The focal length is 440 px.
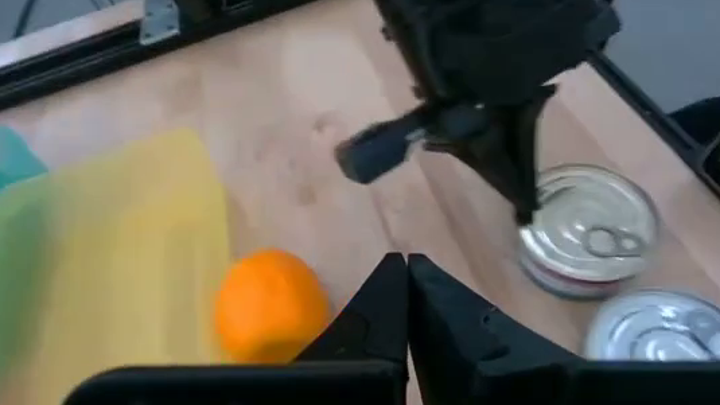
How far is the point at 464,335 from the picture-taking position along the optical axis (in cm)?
6.6

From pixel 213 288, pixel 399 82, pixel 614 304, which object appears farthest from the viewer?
pixel 399 82

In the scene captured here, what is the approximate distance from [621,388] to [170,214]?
41.4 cm

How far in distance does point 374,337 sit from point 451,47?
0.183m

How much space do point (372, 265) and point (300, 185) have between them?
10.5cm

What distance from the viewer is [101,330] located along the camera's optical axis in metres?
0.349

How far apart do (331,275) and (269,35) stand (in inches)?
13.19

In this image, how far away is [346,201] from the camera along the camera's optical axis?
14.51 inches

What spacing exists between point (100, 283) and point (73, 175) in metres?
0.095

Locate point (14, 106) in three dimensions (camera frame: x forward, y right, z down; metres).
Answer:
(0.559, -0.447, -0.124)

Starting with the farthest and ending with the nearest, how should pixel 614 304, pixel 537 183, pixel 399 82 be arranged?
pixel 399 82 → pixel 537 183 → pixel 614 304

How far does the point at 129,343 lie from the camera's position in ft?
1.106

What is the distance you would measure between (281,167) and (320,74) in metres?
0.126

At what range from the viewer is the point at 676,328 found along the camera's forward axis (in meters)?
0.234

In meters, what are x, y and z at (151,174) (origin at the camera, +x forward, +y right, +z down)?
(0.388, -0.186, -0.025)

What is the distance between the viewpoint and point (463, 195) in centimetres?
34.6

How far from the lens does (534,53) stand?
0.183 metres

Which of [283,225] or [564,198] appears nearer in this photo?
[564,198]

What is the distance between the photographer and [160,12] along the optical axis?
56.5 cm

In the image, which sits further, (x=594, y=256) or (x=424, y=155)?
(x=424, y=155)

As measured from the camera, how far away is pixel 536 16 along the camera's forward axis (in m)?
0.178

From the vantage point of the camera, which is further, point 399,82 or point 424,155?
point 399,82

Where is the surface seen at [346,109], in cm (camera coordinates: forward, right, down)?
(42.8, -1.3, -9.2)
